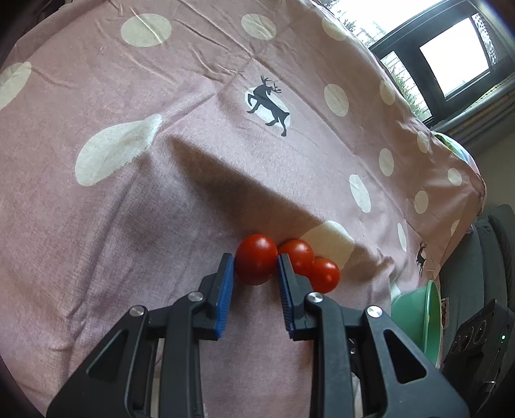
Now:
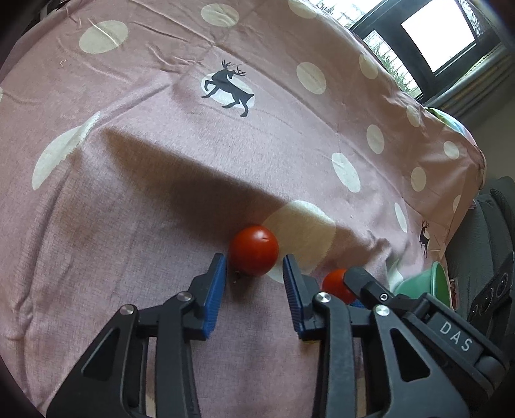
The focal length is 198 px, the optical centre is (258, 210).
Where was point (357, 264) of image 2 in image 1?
[366, 277]
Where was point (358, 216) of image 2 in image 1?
[369, 235]
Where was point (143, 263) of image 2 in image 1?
[201, 268]
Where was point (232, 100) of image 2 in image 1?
[273, 118]
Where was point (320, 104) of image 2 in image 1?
[342, 127]
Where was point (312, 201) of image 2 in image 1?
[338, 221]
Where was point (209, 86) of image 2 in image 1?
[252, 100]
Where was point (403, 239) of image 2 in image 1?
[403, 257]
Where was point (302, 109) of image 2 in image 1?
[327, 130]
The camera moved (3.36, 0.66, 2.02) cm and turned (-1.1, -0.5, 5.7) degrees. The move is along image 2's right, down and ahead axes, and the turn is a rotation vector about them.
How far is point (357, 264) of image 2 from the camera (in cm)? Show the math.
Same point in image 1: (366, 277)
Lens distortion: too large to triangulate
Estimated depth ≈ 16.5 cm
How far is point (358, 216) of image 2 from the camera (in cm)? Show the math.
Same point in image 1: (369, 235)
Lens distortion: too large to triangulate
Estimated depth ≈ 22.2 cm
